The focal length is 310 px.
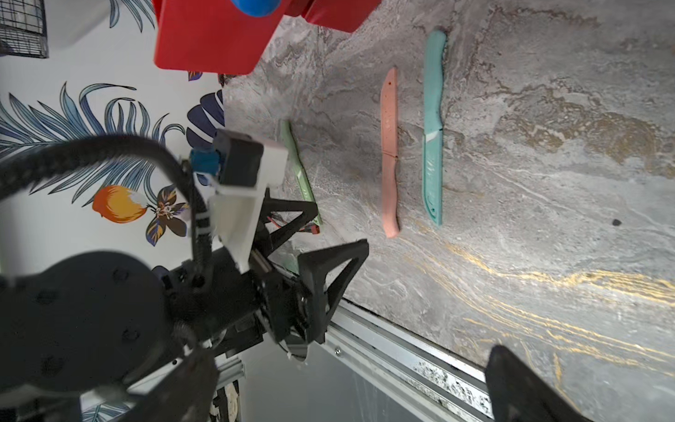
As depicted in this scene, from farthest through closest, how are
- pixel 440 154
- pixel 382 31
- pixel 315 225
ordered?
pixel 315 225 > pixel 382 31 > pixel 440 154

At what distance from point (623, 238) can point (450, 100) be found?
0.534ft

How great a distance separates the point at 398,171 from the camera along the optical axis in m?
0.34

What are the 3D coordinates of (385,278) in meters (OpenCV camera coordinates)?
(0.058, 0.074, 0.375)

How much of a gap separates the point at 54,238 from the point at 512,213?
73.2 centimetres

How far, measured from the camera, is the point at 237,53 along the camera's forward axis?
0.750 feet

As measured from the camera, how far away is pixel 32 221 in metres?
0.56

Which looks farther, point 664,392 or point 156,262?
point 156,262

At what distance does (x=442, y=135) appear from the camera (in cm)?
28.9

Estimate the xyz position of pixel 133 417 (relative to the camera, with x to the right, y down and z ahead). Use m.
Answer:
(-0.042, 0.040, 0.069)

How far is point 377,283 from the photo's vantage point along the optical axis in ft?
1.27

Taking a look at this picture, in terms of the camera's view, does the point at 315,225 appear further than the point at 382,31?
Yes

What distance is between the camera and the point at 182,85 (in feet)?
2.26

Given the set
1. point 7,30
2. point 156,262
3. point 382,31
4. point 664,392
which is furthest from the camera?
point 156,262

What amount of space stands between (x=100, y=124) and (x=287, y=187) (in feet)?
1.30

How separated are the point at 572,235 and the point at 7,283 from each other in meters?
0.33

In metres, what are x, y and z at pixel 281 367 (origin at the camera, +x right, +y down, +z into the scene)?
(-0.105, 0.276, 0.618)

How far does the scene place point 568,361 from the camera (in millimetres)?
236

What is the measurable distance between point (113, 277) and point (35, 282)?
30 mm

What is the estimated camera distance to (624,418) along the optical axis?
0.705 ft

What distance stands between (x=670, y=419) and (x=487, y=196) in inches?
6.77

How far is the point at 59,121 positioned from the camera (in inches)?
22.59
